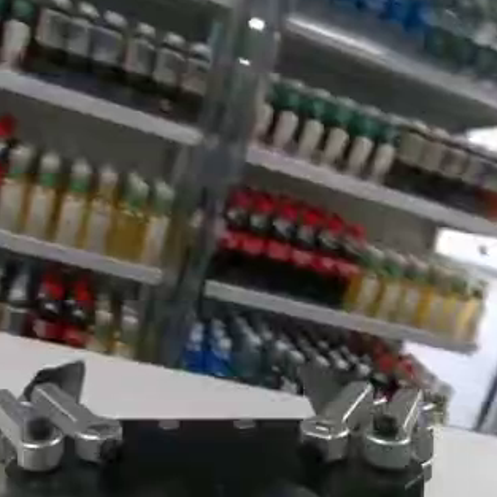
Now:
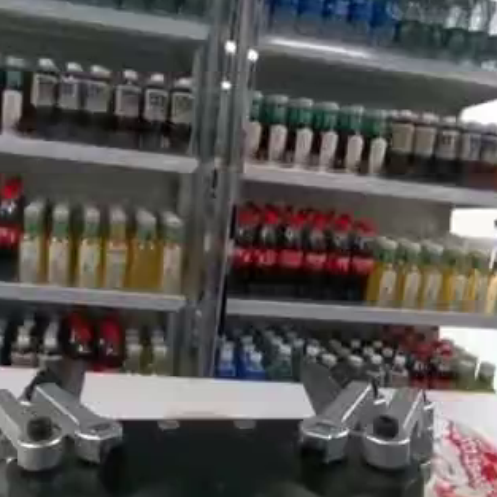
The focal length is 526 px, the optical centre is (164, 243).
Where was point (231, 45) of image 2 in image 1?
[257, 20]
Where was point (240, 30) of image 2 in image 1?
[268, 5]
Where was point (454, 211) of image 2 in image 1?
[443, 232]
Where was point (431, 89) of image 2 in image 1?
[447, 104]
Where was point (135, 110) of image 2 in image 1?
[146, 68]
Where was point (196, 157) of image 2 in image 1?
[199, 130]
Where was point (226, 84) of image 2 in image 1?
[244, 60]
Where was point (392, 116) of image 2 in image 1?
[405, 125]
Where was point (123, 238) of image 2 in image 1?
[110, 201]
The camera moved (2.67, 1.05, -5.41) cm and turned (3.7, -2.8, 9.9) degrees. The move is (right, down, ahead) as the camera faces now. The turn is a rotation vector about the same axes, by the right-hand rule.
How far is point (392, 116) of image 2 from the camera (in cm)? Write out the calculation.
In image 1: (405, 125)
Lens distortion: small
With the camera's turn undone = (405, 125) rotated by (-3.7, 2.8, -9.9) degrees = (411, 116)
Disparity in x = 411 − 392 = 19 px
Pixels from centre = 411 − 164 = 247 px
Depth = (focal length × move right − pixels from centre × move ahead) / disparity = (526 × 2.67 − 247 × (-5.41)) / 19 = (1404.42 − (-1336.27)) / 19 = 2740.69 / 19 = 144.2 cm
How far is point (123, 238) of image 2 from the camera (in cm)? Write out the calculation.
In image 1: (110, 201)
Lens distortion: small
With the camera's turn undone = (110, 201) rotated by (-3.7, 2.8, -9.9) degrees = (132, 243)
Disparity in x = 132 − 123 = 9 px, too small to triangulate
Estimated depth ≈ 135.0 cm
